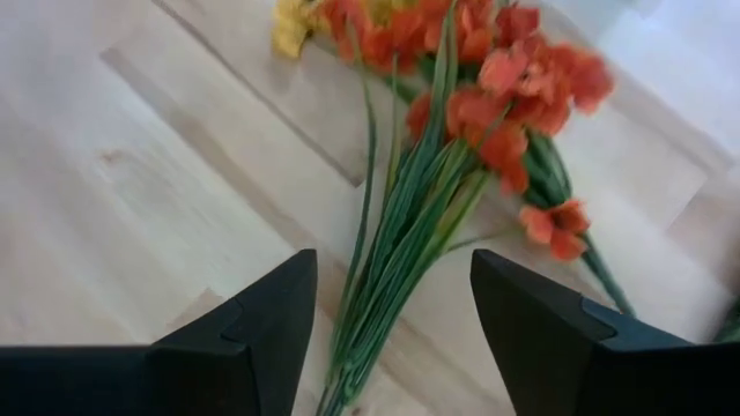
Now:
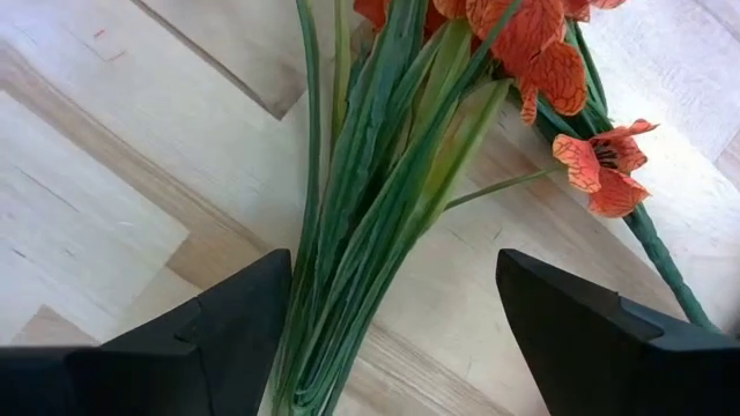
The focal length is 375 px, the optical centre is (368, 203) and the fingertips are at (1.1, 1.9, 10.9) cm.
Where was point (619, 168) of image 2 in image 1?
[569, 228]
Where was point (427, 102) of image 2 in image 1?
[442, 179]
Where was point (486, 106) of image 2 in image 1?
[478, 184]
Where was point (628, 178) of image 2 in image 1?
[574, 234]
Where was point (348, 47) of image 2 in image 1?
[399, 146]
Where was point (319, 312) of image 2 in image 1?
[367, 303]
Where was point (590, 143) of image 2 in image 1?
[548, 212]
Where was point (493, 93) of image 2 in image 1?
[482, 177]
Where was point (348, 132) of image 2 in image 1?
[397, 192]
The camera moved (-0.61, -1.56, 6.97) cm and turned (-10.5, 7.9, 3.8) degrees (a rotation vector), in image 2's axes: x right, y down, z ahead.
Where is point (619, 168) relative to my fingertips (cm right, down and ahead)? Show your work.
In image 1: (569, 228)
Lens distortion: small
With the camera's turn undone = (569, 228) rotated by (10.5, -7.9, -3.8) degrees = (507, 148)
Parallax in x = 507 - 619 = -112 px
Pixels from centre = 507 - 368 = 139 px
Depth = (focal length × move right - pixels from centre × move ahead) / parallax = (375 × (-0.61) - 139 × 6.97) / (-112) = (-228.75 - 968.83) / (-112) = -1197.58 / (-112) = 10.7 cm
Right of the camera = (x - centre x) × depth / focal length = (619 - 368) × 10.7 / 375 = 7.2 cm
Down from the camera = (y - centre y) × depth / focal length = (168 - 203) × 10.7 / 375 = -1.0 cm
From the fingertips = (right, down, depth) - fingertips = (7.2, -1.0, 10.7) - (1.1, 1.9, 10.9) = (6.1, -2.9, -0.2) cm
Would the fingertips close on that exact spot? no
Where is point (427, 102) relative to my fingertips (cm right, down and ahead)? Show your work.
In image 1: (442, 179)
Lens distortion: small
With the camera's turn undone = (442, 179) rotated by (10.5, -7.9, -3.8) degrees = (387, 106)
Parallax in x = 387 - 427 = -40 px
Pixels from centre = 387 - 368 = 19 px
Depth = (focal length × move right - pixels from centre × move ahead) / parallax = (375 × (-0.61) - 19 × 6.97) / (-40) = (-228.75 - 132.43) / (-40) = -361.18 / (-40) = 9.0 cm
Right of the camera = (x - centre x) × depth / focal length = (427 - 368) × 9.0 / 375 = 1.4 cm
Down from the camera = (y - centre y) × depth / focal length = (102 - 203) × 9.0 / 375 = -2.4 cm
From the fingertips = (right, down, depth) - fingertips = (1.4, -2.4, 9.0) - (1.1, 1.9, 10.9) = (0.3, -4.3, -1.9) cm
Would the fingertips close on that exact spot? no
